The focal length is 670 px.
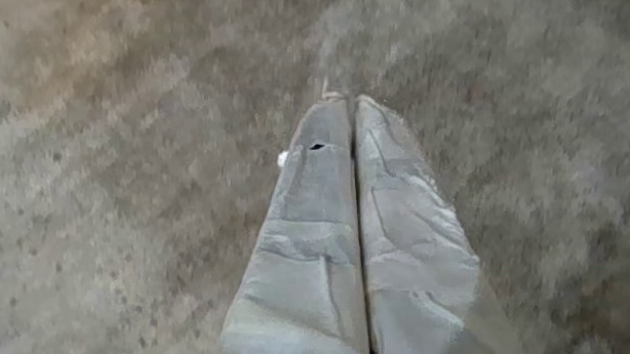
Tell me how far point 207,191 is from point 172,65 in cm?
14.2

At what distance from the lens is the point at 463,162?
0.678m

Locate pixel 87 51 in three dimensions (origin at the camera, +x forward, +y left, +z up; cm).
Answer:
(69.7, 24.5, 13.4)

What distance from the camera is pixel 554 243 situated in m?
0.663

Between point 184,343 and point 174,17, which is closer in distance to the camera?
point 184,343

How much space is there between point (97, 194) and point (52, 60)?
158 millimetres

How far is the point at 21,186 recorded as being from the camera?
666 millimetres

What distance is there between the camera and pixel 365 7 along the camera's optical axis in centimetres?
71.0

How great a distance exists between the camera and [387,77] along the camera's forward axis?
695 millimetres

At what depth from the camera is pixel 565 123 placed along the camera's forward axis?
2.255 feet

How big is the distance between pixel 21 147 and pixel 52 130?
36 millimetres

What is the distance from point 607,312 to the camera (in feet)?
2.137

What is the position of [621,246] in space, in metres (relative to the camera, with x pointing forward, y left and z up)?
(0.664, -0.297, -0.067)

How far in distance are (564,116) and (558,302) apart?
187 millimetres

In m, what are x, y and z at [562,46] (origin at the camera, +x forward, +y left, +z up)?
(0.705, -0.259, 0.138)

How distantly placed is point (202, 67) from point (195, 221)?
0.163m

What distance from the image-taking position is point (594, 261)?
661mm

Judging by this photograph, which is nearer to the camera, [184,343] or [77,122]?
[184,343]

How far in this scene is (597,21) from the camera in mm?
711

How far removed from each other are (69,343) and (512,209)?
452 millimetres

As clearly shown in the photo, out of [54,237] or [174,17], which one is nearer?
[54,237]
